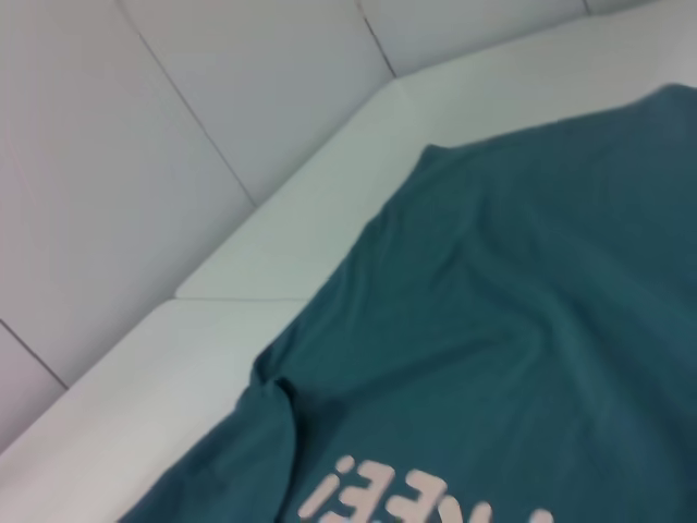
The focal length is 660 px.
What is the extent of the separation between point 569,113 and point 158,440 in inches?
21.30

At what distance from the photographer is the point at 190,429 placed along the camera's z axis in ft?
2.005

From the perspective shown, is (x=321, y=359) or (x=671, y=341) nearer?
(x=671, y=341)

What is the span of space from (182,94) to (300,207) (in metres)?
0.245

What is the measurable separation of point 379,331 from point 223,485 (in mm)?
177

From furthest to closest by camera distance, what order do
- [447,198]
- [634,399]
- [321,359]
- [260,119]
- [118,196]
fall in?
[260,119] > [118,196] > [447,198] > [321,359] > [634,399]

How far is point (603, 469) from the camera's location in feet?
1.148

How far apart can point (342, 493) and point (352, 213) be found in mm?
442

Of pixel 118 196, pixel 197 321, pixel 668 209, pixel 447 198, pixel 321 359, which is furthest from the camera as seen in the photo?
pixel 118 196

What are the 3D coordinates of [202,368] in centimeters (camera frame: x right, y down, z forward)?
(-16.1, 11.0, 69.8)

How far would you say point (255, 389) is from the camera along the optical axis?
0.593 metres

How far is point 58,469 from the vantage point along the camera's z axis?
2.247 ft

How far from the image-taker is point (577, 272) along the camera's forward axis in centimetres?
49.2

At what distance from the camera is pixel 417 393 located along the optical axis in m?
0.480

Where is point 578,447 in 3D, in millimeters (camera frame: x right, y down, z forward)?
(124, 101, 369)

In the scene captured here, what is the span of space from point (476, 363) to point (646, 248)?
0.478 ft

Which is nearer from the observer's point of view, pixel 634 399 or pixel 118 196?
pixel 634 399

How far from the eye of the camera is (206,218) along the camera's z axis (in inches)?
39.74

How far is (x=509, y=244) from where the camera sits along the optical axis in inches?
22.52

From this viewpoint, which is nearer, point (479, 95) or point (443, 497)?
point (443, 497)

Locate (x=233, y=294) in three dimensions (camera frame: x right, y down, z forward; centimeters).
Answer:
(-14.9, 3.7, 81.2)

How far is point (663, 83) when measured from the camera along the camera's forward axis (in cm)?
66.6

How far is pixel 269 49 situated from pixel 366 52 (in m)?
0.205
